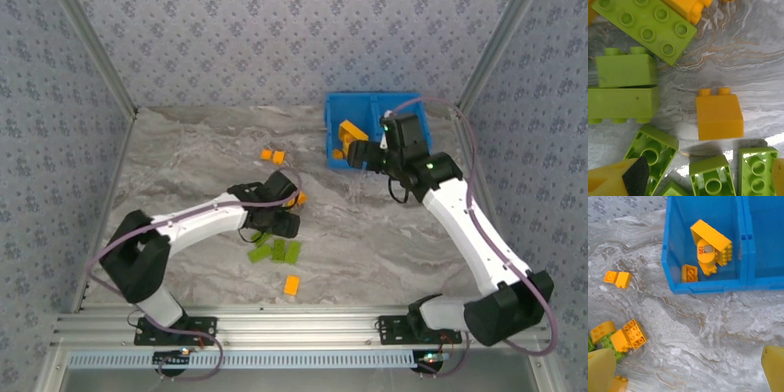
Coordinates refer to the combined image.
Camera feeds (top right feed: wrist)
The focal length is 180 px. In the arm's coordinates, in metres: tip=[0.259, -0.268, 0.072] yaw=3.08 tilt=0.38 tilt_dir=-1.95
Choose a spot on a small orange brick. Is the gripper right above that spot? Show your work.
Small orange brick: pixel (719, 117)
Going straight down, the gripper lands at: (700, 137)
Offset right in the image ≈ 0.012 m
Offset up in the image ≈ 0.023 m
Image right, in the arm's axes = (cos(yaw), sin(yaw)) = (cos(3.08), sin(3.08)) = (-0.998, 0.062)
Image up, in the arm's axes = (-sin(yaw), cos(yaw)) = (-0.062, -0.998)
Move = offset right × image right + offset up × image up = 0.012 × (-0.998, 0.062) + 0.023 × (-0.062, -0.998) = (-0.013, -0.022) m
New position = tip + move = (0.259, -0.268) + (-0.013, -0.022) = (0.246, -0.290) m
Length of the move = √((-0.013)² + (-0.022)²) = 0.026 m
Lined up (within 0.02 m)? 0.026 ≥ 0.02, so no
